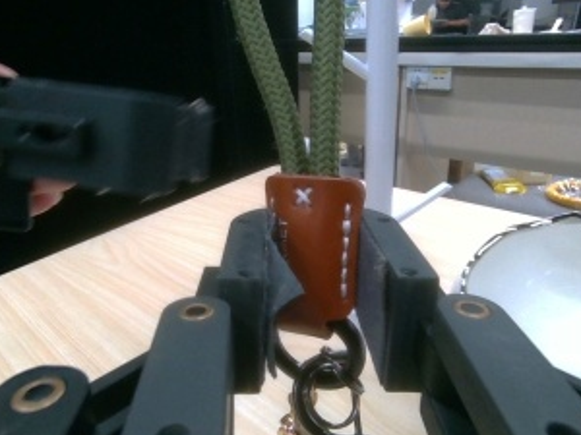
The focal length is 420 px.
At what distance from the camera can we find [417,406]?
0.264 meters

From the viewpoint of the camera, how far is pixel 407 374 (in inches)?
2.98

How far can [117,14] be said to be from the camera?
2.997ft

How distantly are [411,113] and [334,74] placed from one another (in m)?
1.746

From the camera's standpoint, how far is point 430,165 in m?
2.060

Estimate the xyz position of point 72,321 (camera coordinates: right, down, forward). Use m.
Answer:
(-0.187, 0.090, 0.352)

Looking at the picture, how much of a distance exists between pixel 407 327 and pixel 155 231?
1.525 feet

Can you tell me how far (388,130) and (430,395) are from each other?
231mm

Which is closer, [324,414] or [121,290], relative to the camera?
[324,414]

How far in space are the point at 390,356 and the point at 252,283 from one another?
2.8 cm

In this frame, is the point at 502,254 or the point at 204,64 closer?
the point at 502,254

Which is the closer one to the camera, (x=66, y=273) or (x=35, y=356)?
(x=35, y=356)

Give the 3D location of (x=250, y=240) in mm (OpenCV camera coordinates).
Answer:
(-8, 4, 80)

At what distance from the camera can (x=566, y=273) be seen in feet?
0.833

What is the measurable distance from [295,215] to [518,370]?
44 mm

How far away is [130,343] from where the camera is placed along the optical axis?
32.7 centimetres

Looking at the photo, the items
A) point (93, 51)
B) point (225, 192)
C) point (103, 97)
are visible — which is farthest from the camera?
point (93, 51)

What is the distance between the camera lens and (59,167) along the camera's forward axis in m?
0.106

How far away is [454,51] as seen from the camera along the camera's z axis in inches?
55.73

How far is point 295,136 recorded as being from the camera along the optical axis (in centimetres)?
8.5

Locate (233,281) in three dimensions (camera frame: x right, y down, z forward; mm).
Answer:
(-9, 10, 69)

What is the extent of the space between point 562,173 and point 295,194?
1.738 meters

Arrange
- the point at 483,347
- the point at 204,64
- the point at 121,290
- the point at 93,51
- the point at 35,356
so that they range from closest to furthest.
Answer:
the point at 483,347 < the point at 35,356 < the point at 121,290 < the point at 93,51 < the point at 204,64
